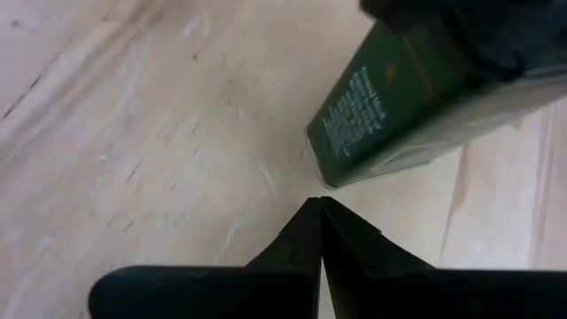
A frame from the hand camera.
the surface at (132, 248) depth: 10cm
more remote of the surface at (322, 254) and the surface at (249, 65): the surface at (249, 65)
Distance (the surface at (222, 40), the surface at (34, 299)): 12cm
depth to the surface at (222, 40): 13cm
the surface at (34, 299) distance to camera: 9cm
